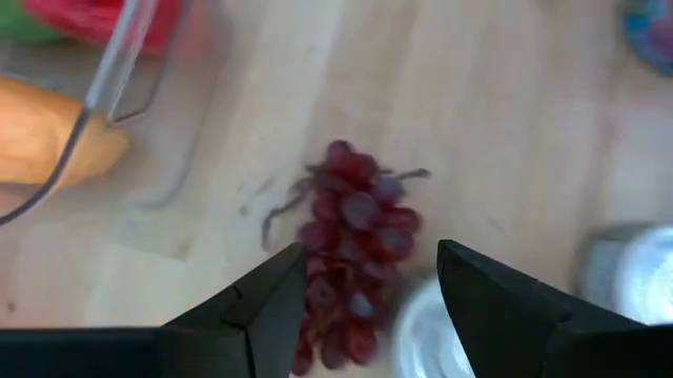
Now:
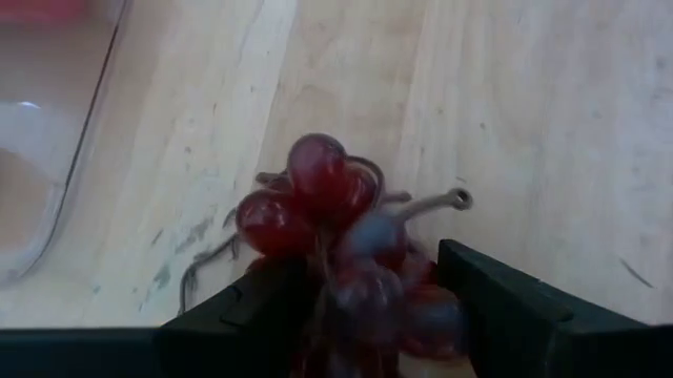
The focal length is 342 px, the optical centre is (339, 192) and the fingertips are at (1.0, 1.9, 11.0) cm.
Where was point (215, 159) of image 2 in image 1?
[277, 142]
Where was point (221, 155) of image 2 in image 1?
[281, 141]
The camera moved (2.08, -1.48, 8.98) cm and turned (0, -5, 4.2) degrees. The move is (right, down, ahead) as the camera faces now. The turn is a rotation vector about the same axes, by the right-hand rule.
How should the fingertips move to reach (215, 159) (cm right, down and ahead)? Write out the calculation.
In image 1: (277, 142)
Lens distortion: small
Without the rotation = (277, 142) rotated by (0, 5, -4.2) degrees = (304, 146)
Shift in x = 304 − 215 = 89 px
Pixels from centre = 304 − 339 = -35 px
Depth = (focal length × move right − pixels from centre × move ahead) / shift = (342 × 2.08 − (-35) × 8.98) / 89 = (711.36 − (-314.3)) / 89 = 1025.66 / 89 = 11.5 cm
Right of the camera = (x − centre x) × depth / focal length = (215 − 339) × 11.5 / 342 = -4.2 cm
Down from the camera = (y − centre y) × depth / focal length = (159 − 192) × 11.5 / 342 = -1.1 cm
From the fingertips = (right, down, depth) − fingertips = (-4.2, -1.1, 11.5) − (1.0, 1.9, 11.0) = (-5.2, -3.0, 0.5) cm
Would closing now pinch that exact spot? no
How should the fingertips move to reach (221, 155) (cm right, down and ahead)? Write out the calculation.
In image 1: (281, 141)
Lens distortion: small
Without the rotation = (281, 141) rotated by (0, 5, -4.2) degrees = (308, 145)
Shift in x = 308 − 221 = 87 px
Pixels from centre = 308 − 339 = -31 px
Depth = (focal length × move right − pixels from centre × move ahead) / shift = (342 × 2.08 − (-31) × 8.98) / 87 = (711.36 − (-278.38)) / 87 = 989.74 / 87 = 11.4 cm
Right of the camera = (x − centre x) × depth / focal length = (221 − 339) × 11.4 / 342 = -3.9 cm
Down from the camera = (y − centre y) × depth / focal length = (155 − 192) × 11.4 / 342 = -1.2 cm
From the fingertips = (right, down, depth) − fingertips = (-3.9, -1.2, 11.4) − (1.0, 1.9, 11.0) = (-4.9, -3.1, 0.4) cm
Would closing now pinch that exact spot? no
